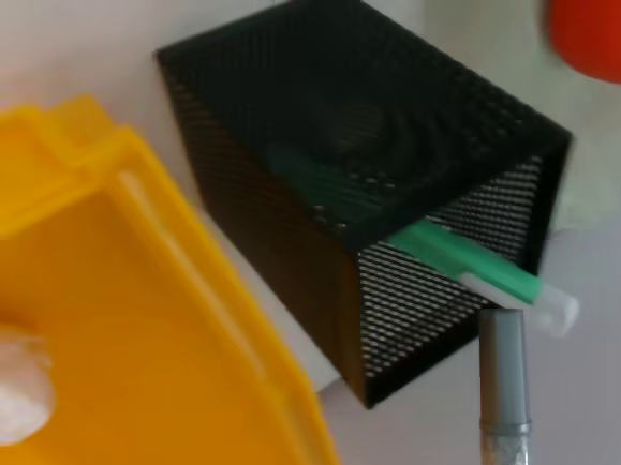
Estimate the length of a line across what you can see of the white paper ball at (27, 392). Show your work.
True size: about 3.3 cm
Edges: (27, 336), (27, 437)
Size in the image = 437 - 336 = 101 px
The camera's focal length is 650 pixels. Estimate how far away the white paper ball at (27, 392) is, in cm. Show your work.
Depth = focal length * true size / size in the image = 650 * 3.3 / 101 = 21.2 cm
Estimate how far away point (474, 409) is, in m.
0.38
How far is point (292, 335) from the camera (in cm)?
34.8
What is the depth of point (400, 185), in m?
0.16
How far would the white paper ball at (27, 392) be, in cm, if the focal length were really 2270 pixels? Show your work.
Depth = focal length * true size / size in the image = 2270 * 3.3 / 101 = 74.2 cm
